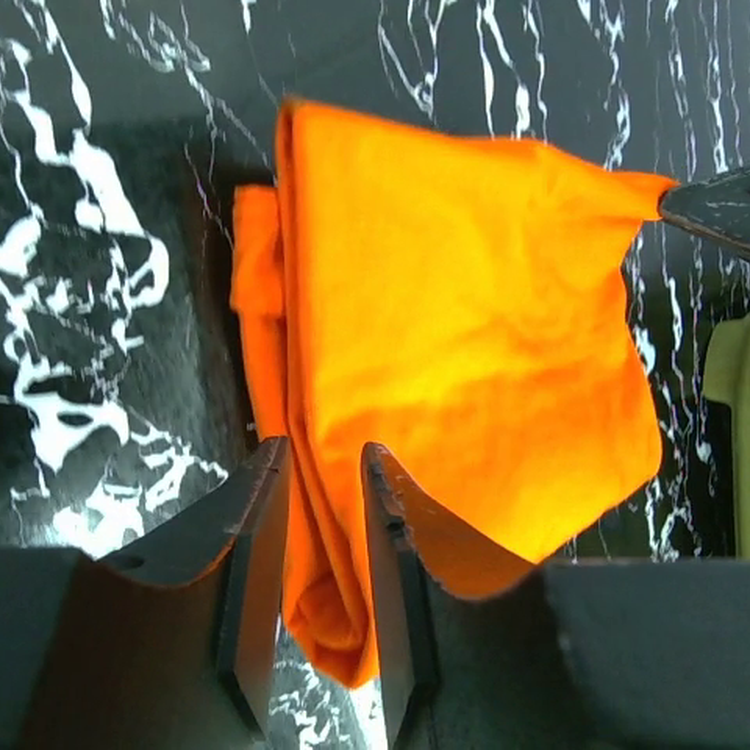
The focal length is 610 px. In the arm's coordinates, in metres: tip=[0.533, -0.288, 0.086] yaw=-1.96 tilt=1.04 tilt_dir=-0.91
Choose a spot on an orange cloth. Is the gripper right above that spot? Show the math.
Orange cloth: pixel (430, 292)
Going straight down, the gripper lands at: (195, 434)
Offset right in the image ~ 0.073 m
Offset up in the image ~ 0.049 m
Image right, in the arm's axes = (cos(yaw), sin(yaw)) = (cos(-1.96), sin(-1.96)) = (-0.379, -0.925)
Image up, in the arm's axes = (-sin(yaw), cos(yaw)) = (0.925, -0.379)
Move = offset right * image right + offset up * image up = 0.073 * (-0.379, -0.925) + 0.049 * (0.925, -0.379) = (0.018, -0.086) m
New position = tip + move = (0.533, -0.288) + (0.018, -0.086) = (0.551, -0.374) m
Distance to move = sqrt(0.018**2 + (-0.086)**2) = 0.088 m
Lined up (within 0.02 m)? 0.088 >= 0.02, so no
